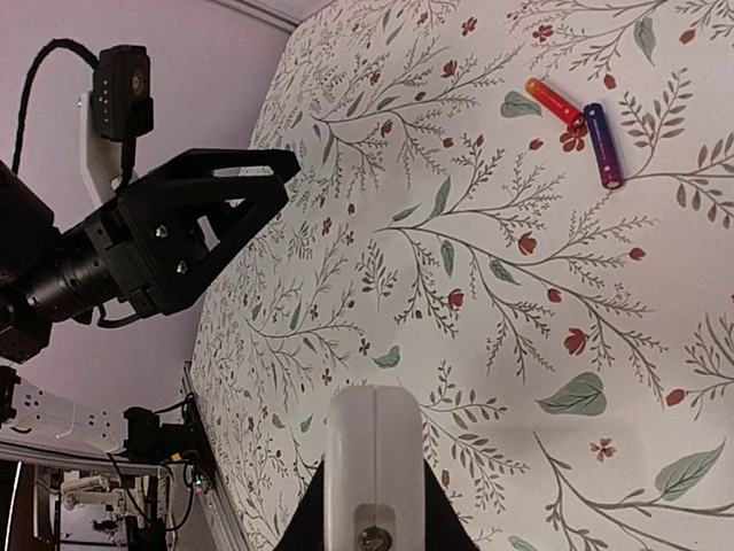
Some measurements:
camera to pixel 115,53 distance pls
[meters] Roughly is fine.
Depth: 0.15 m.
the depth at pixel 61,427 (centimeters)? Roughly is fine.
Looks like 39 cm.
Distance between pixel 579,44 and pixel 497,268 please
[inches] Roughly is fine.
Approximately 5 in.
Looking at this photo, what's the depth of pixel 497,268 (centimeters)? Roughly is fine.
About 20 cm from the camera.
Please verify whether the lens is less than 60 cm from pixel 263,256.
yep
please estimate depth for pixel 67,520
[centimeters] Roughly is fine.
It's 257 cm away.
